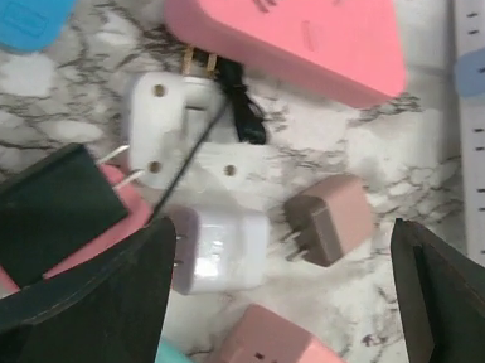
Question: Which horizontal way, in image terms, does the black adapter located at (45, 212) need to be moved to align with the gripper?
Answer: right

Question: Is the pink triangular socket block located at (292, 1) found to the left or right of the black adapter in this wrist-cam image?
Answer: right

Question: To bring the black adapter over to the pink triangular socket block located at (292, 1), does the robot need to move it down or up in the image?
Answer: up

